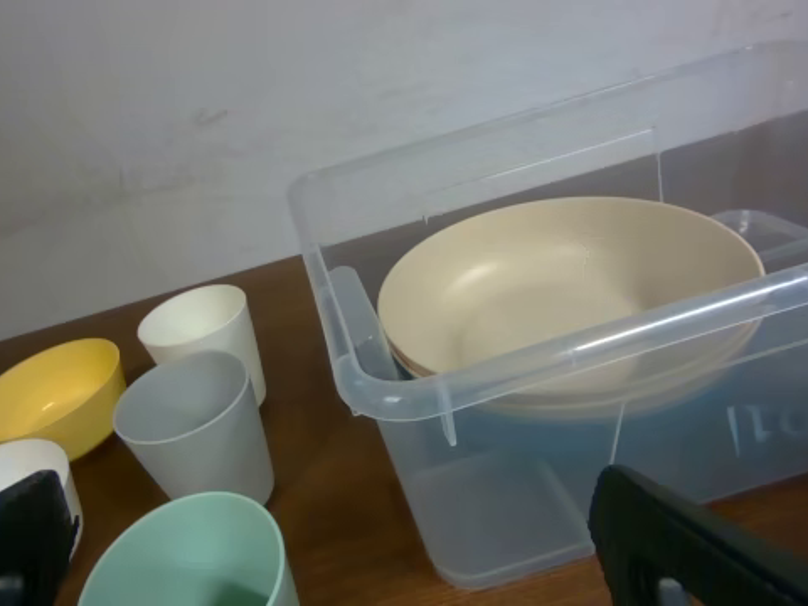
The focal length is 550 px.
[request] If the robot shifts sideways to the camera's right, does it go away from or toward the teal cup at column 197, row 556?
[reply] away from
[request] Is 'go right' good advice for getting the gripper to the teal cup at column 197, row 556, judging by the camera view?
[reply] no
